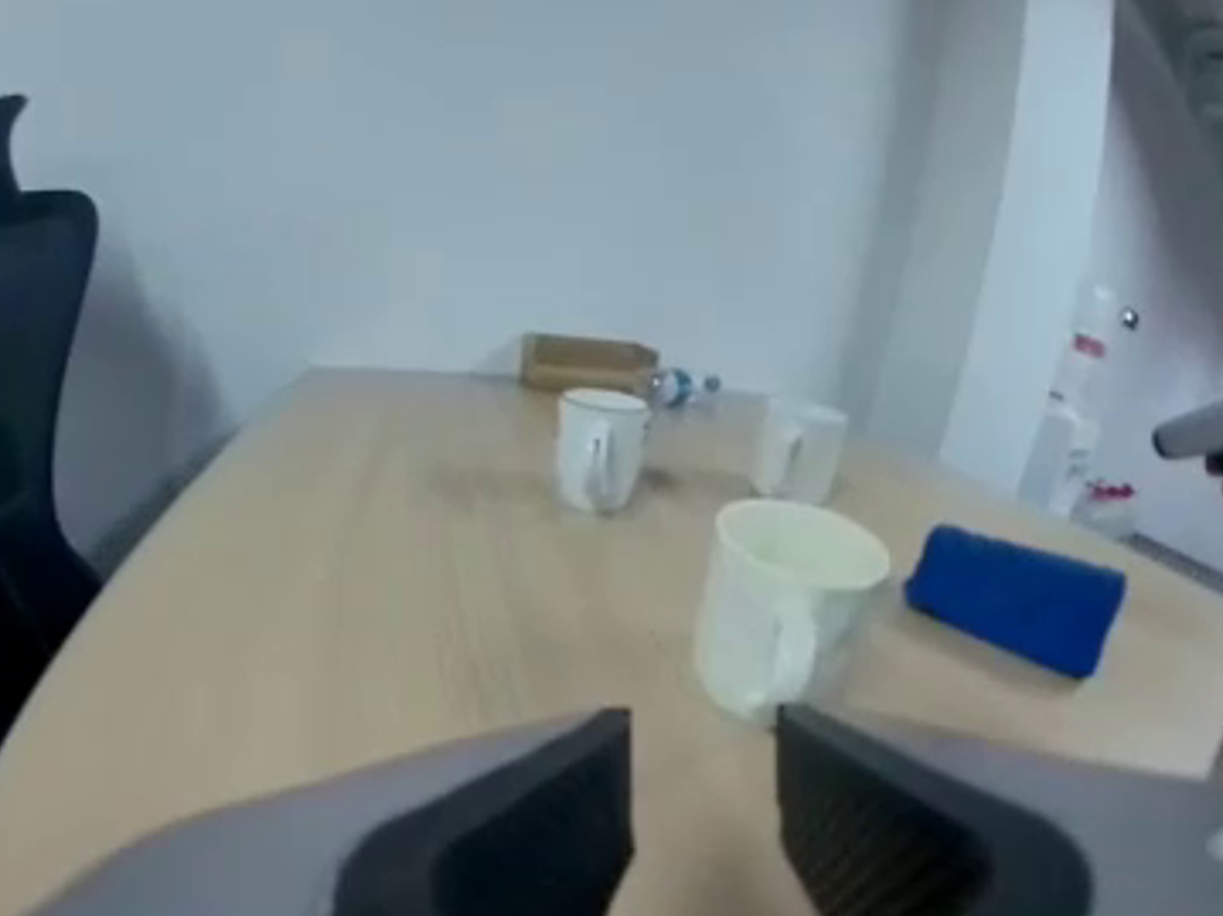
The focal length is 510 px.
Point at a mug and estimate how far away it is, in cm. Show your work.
Pixel: (781, 601)
Endpoints: (704, 597), (855, 624)
Size in pixels = √((855 - 704)² + (624 - 597)²) = 153 px
Real size ≈ 7.0 cm
Depth = focal length · real size / size in pixels = 510 · 7.0 / 153 = 23.3 cm
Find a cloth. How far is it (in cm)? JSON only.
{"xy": [1013, 601], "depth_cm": 30.2}
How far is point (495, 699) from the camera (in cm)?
22.0
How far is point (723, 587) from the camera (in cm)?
23.1
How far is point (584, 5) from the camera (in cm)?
71.6
